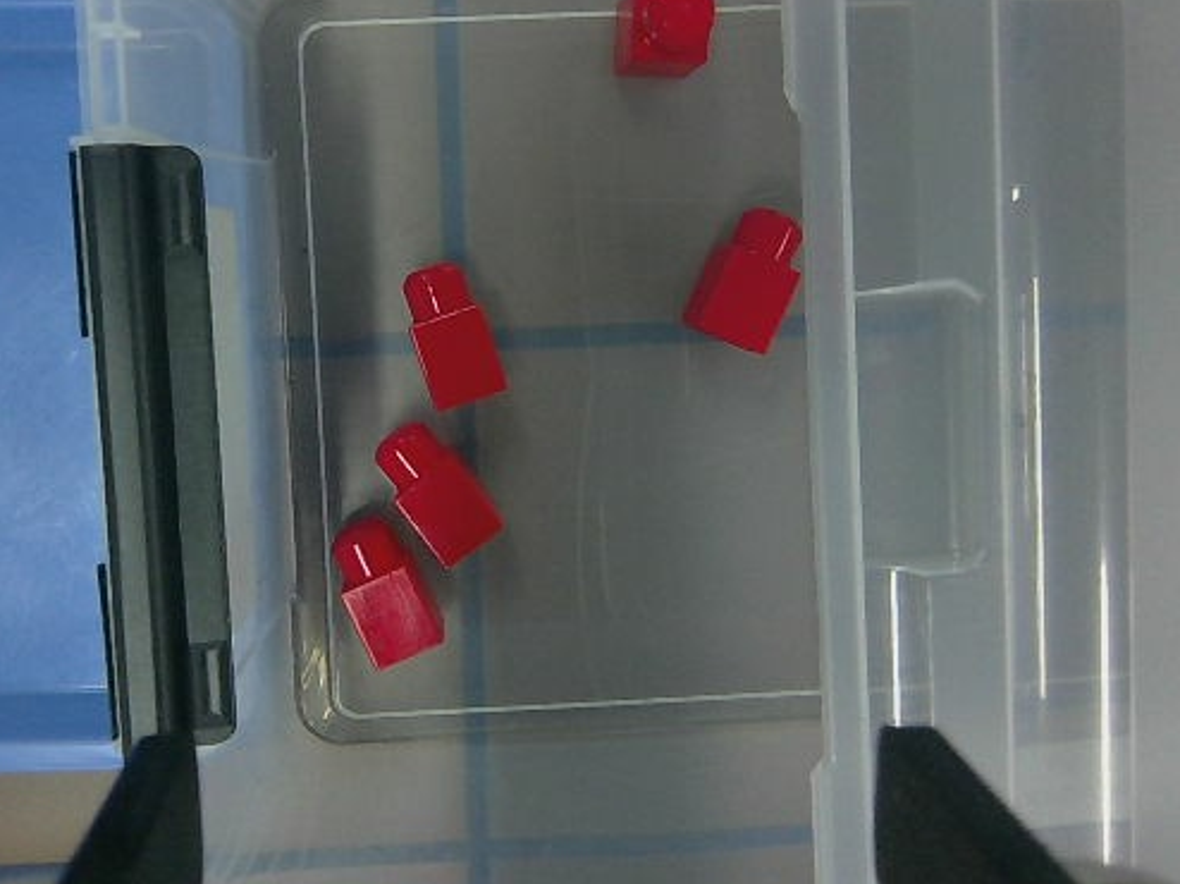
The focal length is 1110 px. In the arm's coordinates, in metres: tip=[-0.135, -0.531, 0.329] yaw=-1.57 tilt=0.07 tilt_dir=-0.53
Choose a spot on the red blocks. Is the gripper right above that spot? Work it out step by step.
Red blocks: pixel (438, 490)
Where the gripper would land: (454, 452)
Error right in the picture: about -0.007 m
Error up in the picture: about -0.014 m
Picture right, in the arm's axes = (cos(yaw), sin(yaw)) = (cos(-1.57), sin(-1.57)) = (0.001, -1.000)
Picture up, in the arm's axes = (-sin(yaw), cos(yaw)) = (1.000, 0.001)
Move = error right * picture right + error up * picture up = -0.007 * (0.001, -1.000) + (-0.014) * (1.000, 0.001) = (-0.014, 0.007) m
New position = tip + move = (-0.135, -0.531) + (-0.014, 0.007) = (-0.149, -0.524) m
Distance to move = sqrt((-0.014)^2 + 0.007^2) = 0.016 m
Lined up (within 0.02 m)? 0.016 < 0.02, so yes
